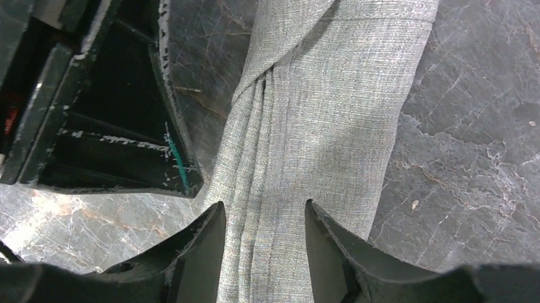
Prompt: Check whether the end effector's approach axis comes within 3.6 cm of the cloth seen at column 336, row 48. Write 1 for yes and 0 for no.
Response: 0

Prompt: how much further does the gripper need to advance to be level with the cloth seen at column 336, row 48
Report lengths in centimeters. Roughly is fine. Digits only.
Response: 6

